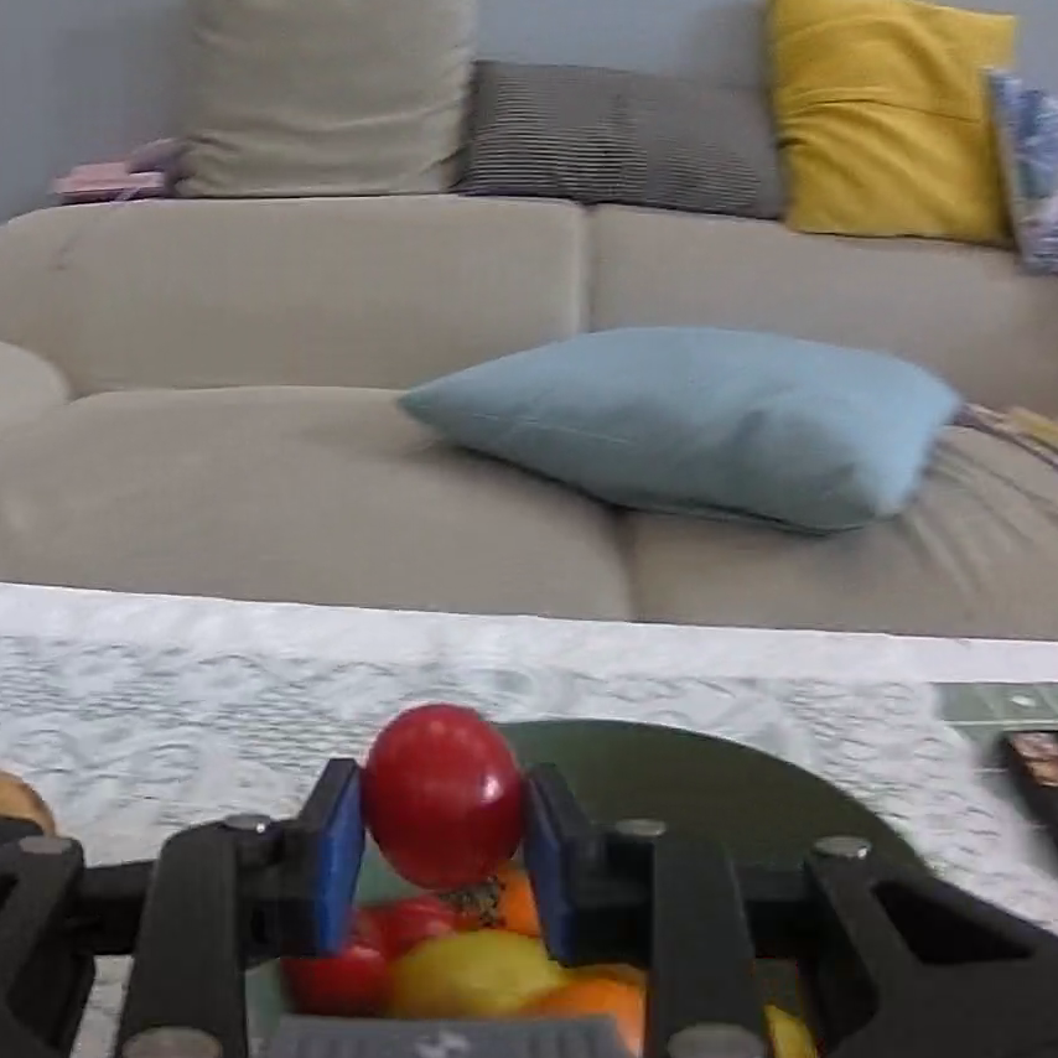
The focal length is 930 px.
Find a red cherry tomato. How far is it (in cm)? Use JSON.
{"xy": [441, 778], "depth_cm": 13.9}
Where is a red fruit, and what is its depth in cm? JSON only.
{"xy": [406, 923], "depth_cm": 27.4}
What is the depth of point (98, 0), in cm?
130.6
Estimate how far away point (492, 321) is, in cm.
124.2
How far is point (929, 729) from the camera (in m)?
0.459
